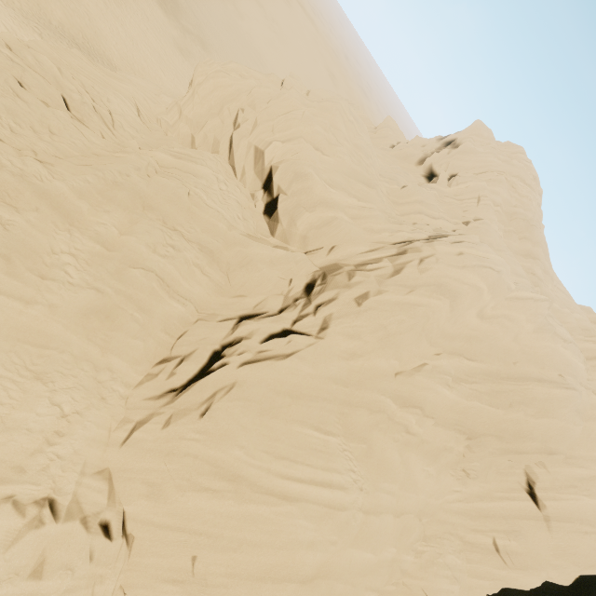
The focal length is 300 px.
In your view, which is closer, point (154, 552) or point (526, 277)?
point (154, 552)

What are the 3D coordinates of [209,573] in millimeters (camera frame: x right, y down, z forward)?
(-2695, 8340, 9031)

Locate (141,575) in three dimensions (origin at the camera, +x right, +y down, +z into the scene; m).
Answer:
(-5.19, 9.17, 9.86)

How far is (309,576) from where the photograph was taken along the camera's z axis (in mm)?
9336

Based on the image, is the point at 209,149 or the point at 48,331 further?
the point at 209,149

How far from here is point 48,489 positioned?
28.5ft

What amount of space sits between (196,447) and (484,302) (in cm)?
1237

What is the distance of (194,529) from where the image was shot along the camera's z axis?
9289 millimetres

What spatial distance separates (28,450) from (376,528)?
38.8 feet

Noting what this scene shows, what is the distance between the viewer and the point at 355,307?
11578 millimetres

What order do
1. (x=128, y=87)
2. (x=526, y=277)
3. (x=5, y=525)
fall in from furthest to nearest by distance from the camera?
(x=128, y=87)
(x=526, y=277)
(x=5, y=525)

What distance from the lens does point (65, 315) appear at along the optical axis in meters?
10.3

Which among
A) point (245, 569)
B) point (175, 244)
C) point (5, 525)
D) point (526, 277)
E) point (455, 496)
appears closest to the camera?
point (5, 525)

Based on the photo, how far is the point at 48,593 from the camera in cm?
766

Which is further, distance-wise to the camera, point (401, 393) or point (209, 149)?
point (209, 149)

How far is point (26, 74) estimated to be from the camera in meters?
12.5

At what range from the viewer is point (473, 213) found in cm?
1831

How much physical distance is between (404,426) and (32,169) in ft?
54.9

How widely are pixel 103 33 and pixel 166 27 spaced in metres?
13.3

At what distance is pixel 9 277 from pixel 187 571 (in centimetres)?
1099

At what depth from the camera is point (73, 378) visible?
10.3 m

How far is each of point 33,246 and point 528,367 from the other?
69.0 feet

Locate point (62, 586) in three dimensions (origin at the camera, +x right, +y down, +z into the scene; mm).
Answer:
(-6251, 7662, 7922)
